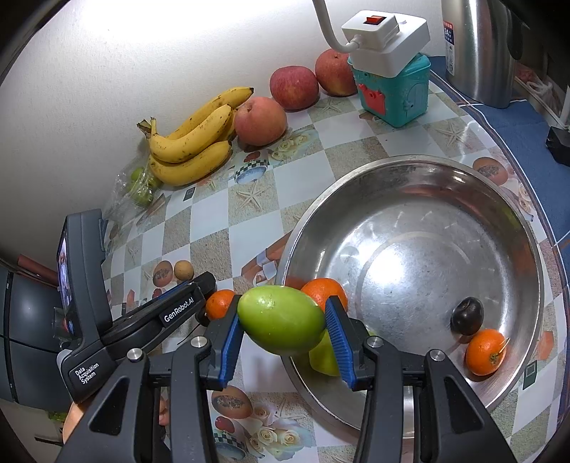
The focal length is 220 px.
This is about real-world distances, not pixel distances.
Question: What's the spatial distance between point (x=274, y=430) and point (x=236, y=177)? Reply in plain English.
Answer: Looks like 30.3 cm.

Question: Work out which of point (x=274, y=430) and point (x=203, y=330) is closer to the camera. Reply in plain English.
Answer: Point (x=274, y=430) is nearer.

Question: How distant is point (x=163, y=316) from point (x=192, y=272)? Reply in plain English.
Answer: Approximately 13.6 cm.

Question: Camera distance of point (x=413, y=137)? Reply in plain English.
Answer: That's 19.9 cm.

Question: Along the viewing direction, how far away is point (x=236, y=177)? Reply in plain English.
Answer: I'd estimate 28.1 cm.

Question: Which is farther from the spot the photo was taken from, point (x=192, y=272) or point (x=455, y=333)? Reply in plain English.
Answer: Looks like point (x=192, y=272).

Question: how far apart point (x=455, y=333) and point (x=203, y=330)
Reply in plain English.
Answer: Looks like 25.1 cm.

